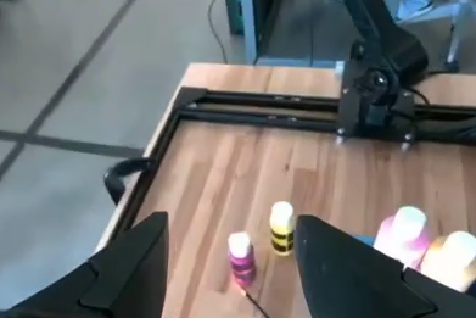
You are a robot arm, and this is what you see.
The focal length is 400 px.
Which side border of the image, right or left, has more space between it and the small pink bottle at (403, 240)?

left

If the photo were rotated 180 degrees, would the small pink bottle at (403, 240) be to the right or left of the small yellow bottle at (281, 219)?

left

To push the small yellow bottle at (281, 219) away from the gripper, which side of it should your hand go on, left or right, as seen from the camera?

left

